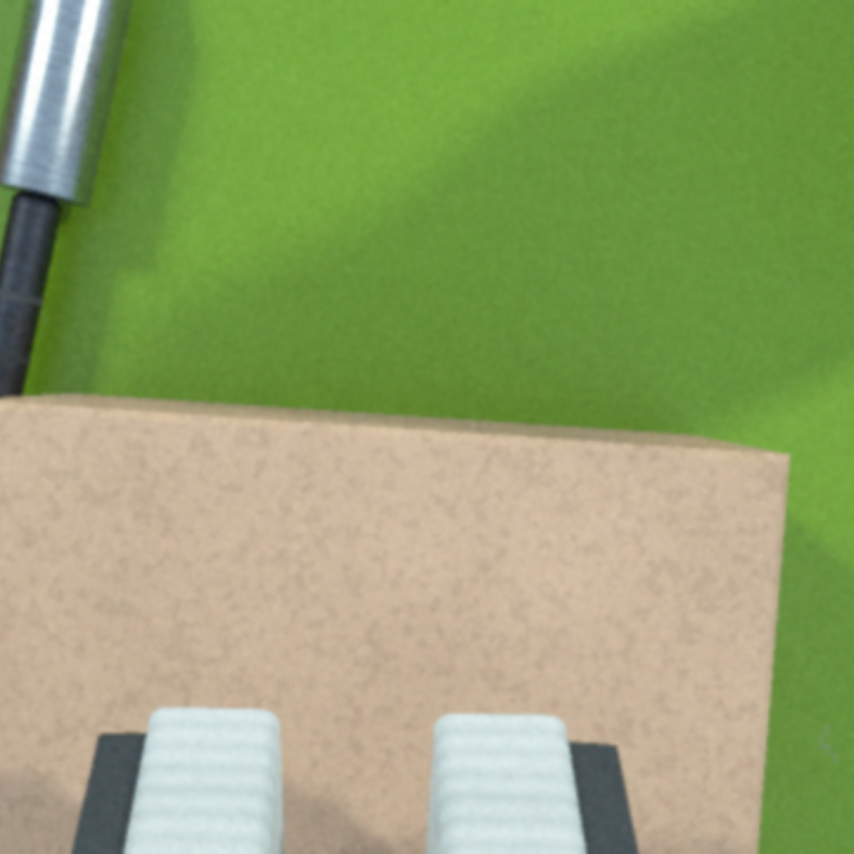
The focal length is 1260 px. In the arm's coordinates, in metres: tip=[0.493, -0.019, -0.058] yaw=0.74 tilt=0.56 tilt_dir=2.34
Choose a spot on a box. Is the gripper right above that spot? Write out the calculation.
Box: pixel (359, 608)
Where the gripper would land: (360, 743)
Error right in the image ~ -0.001 m
Error up in the image ~ 0.013 m
Image right, in the arm's axes = (cos(yaw), sin(yaw)) = (cos(0.74), sin(0.74)) = (0.738, 0.674)
Image up, in the arm's axes = (-sin(yaw), cos(yaw)) = (-0.674, 0.738)
Move = error right * image right + error up * image up = -0.001 * (0.738, 0.674) + 0.013 * (-0.674, 0.738) = (-0.010, 0.009) m
Target = tip + move = (0.493, -0.019) + (-0.010, 0.009) = (0.483, -0.010) m
Distance to move = sqrt((-0.010)**2 + 0.009**2) = 0.013 m
Lined up (within 0.02 m)? 0.013 < 0.02, so yes
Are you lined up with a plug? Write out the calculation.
Plug: pixel (46, 167)
Where the gripper would land: (360, 743)
Error right in the image ~ -0.040 m
Error up in the image ~ 0.060 m
Image right, in the arm's axes = (cos(yaw), sin(yaw)) = (cos(0.74), sin(0.74)) = (0.738, 0.674)
Image up, in the arm's axes = (-sin(yaw), cos(yaw)) = (-0.674, 0.738)
Move = error right * image right + error up * image up = -0.040 * (0.738, 0.674) + 0.060 * (-0.674, 0.738) = (-0.070, 0.017) m
Target = tip + move = (0.493, -0.019) + (-0.070, 0.017) = (0.423, -0.002) m
Distance to move = sqrt((-0.070)**2 + 0.017**2) = 0.072 m
Lined up (within 0.02 m)? 0.072 >= 0.02, so no
